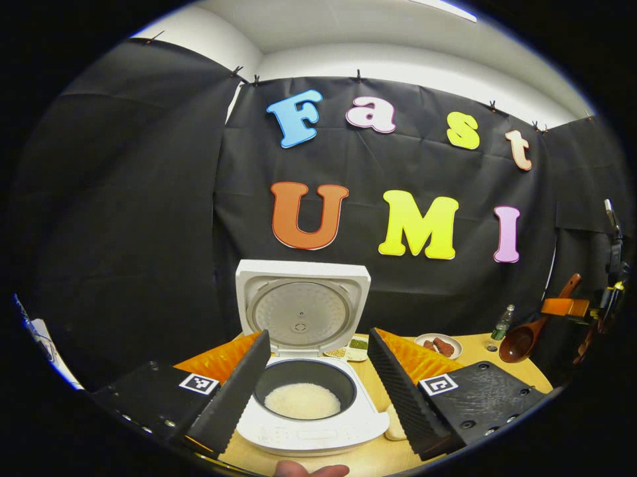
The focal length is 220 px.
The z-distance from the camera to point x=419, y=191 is 753 mm.
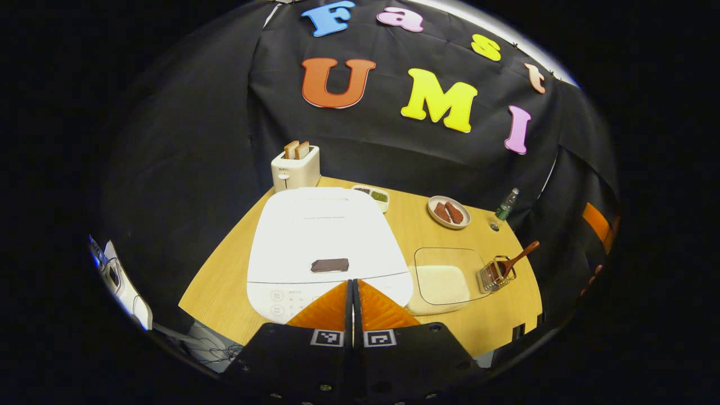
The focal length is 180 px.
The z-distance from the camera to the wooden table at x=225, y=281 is 290 mm.
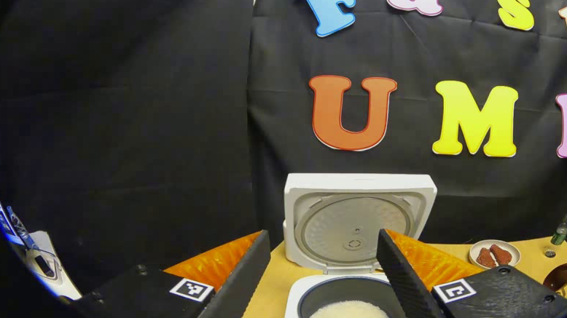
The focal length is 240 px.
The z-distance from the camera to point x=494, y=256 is 427 mm.
